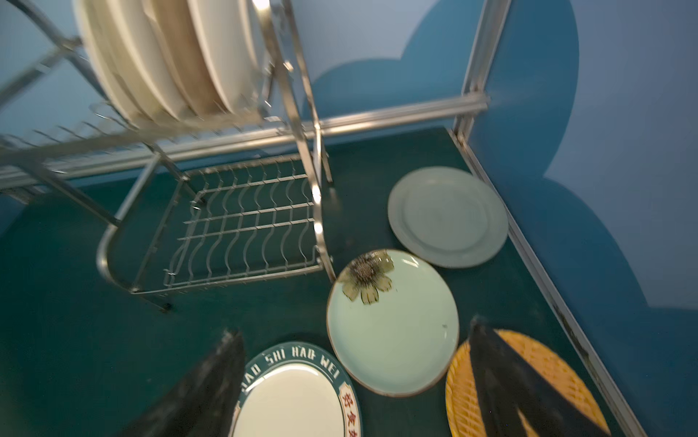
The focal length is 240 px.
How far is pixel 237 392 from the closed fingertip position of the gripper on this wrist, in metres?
0.043

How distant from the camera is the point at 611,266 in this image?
0.334 m

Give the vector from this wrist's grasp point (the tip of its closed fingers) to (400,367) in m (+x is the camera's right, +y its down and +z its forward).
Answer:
(0.071, 0.164, 0.254)

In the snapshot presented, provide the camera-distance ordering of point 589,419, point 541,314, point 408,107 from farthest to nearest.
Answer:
point 408,107 → point 541,314 → point 589,419

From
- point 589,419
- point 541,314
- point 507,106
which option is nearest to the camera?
point 589,419

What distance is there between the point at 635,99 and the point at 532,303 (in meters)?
0.283

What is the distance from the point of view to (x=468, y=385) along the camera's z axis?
326mm

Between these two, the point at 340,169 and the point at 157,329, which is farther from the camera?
the point at 340,169

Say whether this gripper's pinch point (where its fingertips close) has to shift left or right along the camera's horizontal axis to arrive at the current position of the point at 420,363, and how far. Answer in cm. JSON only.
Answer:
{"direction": "right", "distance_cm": 10.0}

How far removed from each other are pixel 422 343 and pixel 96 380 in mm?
513

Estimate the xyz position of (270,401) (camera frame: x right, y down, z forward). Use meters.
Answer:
(-0.112, 0.258, 0.347)

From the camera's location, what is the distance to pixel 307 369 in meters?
0.361

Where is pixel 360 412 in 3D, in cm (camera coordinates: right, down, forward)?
(1.5, 26.0, 33.1)

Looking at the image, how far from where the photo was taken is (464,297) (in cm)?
40.4

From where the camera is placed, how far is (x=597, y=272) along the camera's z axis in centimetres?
35.4

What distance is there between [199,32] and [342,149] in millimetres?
472

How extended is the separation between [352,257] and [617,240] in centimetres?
37.7

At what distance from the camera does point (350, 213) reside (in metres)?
0.519

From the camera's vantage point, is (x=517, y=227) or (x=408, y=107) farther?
(x=408, y=107)

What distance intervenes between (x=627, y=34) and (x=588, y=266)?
28.3 cm

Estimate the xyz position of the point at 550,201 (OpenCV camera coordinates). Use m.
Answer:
(0.340, -0.006, 0.414)

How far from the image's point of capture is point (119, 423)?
353mm

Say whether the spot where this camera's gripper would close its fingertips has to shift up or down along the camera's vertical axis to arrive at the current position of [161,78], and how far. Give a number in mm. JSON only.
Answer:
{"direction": "up", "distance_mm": 141}

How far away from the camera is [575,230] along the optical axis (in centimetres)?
37.8

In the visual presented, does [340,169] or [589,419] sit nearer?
[589,419]

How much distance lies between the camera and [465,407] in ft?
1.029

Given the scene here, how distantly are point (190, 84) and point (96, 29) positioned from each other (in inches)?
2.29
